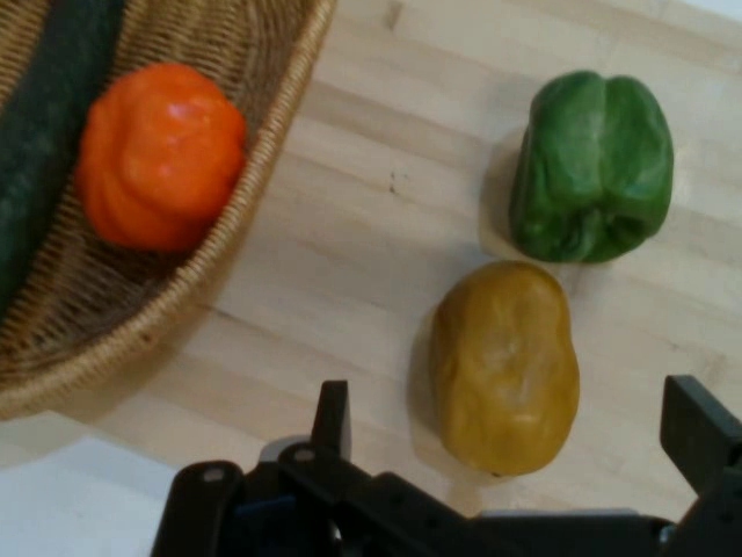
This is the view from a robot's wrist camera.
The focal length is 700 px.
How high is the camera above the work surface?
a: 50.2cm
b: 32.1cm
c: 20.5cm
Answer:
b
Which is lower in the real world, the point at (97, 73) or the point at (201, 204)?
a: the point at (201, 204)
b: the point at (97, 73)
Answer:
b
